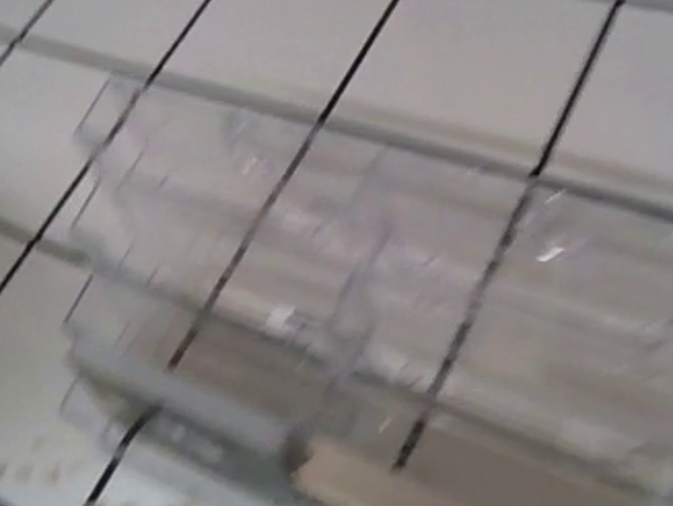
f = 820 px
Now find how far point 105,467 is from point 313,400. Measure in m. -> 0.083 m
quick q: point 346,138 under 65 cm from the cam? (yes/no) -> yes
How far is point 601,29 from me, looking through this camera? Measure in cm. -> 34.3 cm
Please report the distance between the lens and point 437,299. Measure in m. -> 0.301 m
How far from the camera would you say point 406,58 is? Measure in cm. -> 36.5 cm
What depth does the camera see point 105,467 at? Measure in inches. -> 12.0 in
